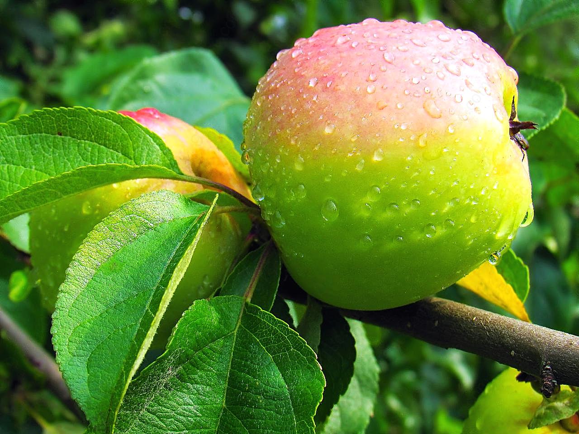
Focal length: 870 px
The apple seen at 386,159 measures 66mm across.
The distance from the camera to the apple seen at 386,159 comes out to 189mm.
